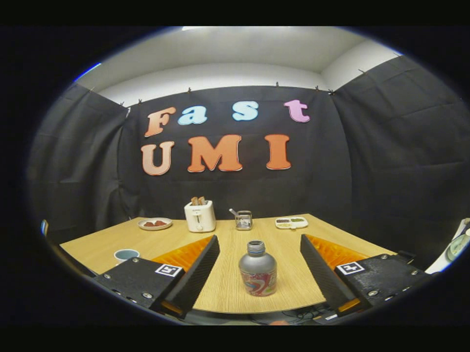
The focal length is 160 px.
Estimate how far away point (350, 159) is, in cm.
104.9
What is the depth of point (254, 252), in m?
0.214
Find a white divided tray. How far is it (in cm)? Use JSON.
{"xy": [291, 222], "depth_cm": 80.4}
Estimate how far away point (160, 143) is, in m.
1.049
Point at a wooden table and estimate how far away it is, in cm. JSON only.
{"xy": [274, 244], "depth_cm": 57.7}
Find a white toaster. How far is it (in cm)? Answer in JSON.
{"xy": [199, 216], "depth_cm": 72.4}
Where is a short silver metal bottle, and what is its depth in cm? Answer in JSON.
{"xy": [258, 270], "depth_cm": 20.7}
